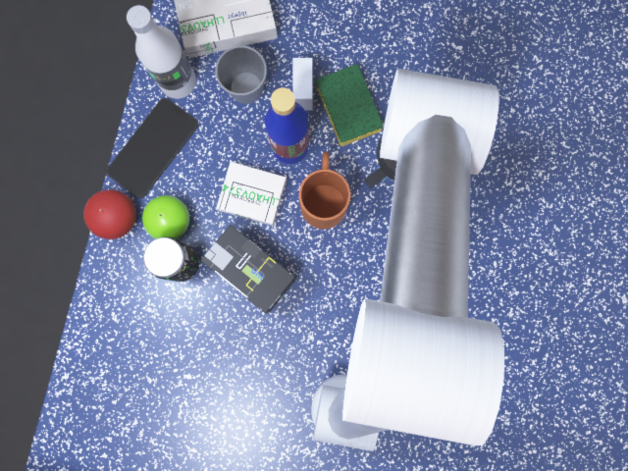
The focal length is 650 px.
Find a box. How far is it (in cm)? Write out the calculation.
Pixel: (251, 193)
Endpoints: (222, 185), (280, 201)
Span in pixels = sqrt((280 - 222)**2 + (201 - 185)**2) = 60 px
True span ~ 9.3 cm
Distance from the camera = focal length * true span / span in pixels = 650 * 9.3 / 60 = 100.8 cm
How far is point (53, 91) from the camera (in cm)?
200.4
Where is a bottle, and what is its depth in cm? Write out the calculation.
Pixel: (161, 54)
Endpoints: (142, 63), (177, 39)
Span in pixels = sqrt((177 - 142)**2 + (63 - 39)**2) = 42 px
True span ~ 5.9 cm
Distance from the camera = focal length * true span / span in pixels = 650 * 5.9 / 42 = 91.3 cm
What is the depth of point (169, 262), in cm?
89.0
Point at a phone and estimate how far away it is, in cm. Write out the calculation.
Pixel: (152, 147)
Endpoints: (122, 187), (182, 109)
Span in pixels = sqrt((182 - 122)**2 + (187 - 109)**2) = 98 px
True span ~ 15.5 cm
Distance from the camera = focal length * true span / span in pixels = 650 * 15.5 / 98 = 102.8 cm
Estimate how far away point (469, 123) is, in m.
0.51
